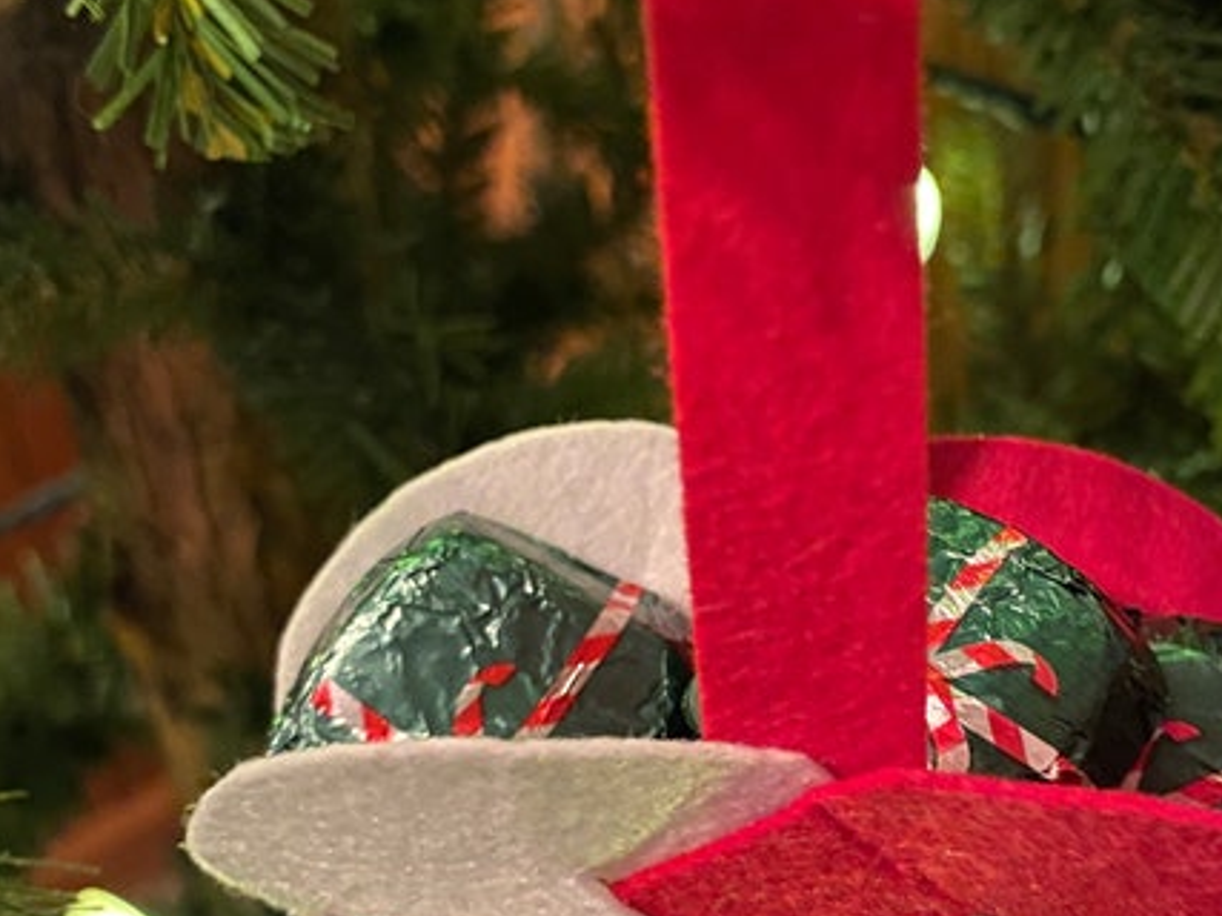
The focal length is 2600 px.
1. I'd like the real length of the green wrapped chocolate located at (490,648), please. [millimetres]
30 millimetres.
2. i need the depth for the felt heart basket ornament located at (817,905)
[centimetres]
19.8 centimetres.
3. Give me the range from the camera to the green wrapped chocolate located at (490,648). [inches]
8.2 inches.
